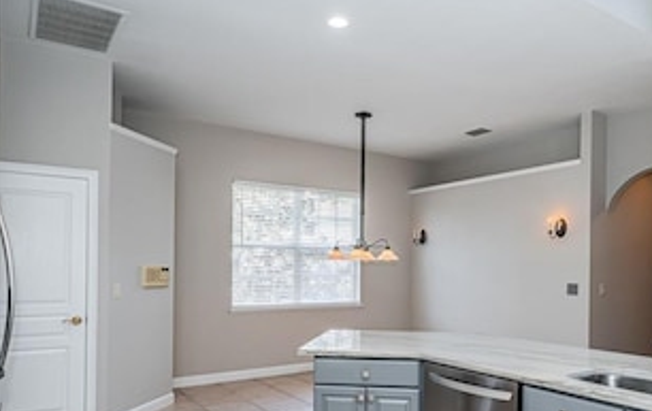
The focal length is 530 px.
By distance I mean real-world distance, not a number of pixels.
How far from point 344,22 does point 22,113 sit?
8.03 ft

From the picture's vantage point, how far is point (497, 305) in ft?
20.5

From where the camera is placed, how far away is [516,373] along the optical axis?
89.1 inches

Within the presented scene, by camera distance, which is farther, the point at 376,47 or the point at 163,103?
the point at 163,103

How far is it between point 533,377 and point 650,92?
12.3 feet

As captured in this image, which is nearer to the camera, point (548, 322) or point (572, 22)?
point (572, 22)

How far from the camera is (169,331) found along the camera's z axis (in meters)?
5.26

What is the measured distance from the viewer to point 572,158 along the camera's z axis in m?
6.12

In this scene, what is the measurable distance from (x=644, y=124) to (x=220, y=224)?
4.69 metres

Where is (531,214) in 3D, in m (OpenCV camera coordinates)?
(2.41, 0.13, 5.96)

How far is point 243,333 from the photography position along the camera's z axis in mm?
6299

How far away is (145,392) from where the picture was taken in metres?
4.81

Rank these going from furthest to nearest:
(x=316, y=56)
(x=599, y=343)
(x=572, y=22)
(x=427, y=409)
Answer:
1. (x=599, y=343)
2. (x=316, y=56)
3. (x=572, y=22)
4. (x=427, y=409)

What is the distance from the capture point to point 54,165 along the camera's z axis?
4.27 meters

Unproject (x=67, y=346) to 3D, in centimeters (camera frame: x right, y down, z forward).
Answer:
(-199, 113, 417)

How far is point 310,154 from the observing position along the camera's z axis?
23.1 ft

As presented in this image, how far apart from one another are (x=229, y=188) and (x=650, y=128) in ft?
15.1

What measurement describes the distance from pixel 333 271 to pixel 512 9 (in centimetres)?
439

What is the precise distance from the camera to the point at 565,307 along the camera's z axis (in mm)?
5427

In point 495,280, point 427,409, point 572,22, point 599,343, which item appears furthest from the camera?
point 495,280

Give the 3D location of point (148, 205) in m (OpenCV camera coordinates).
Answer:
(-1.59, 0.05, 5.03)

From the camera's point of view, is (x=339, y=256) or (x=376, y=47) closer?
(x=376, y=47)

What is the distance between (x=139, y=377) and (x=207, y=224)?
200cm
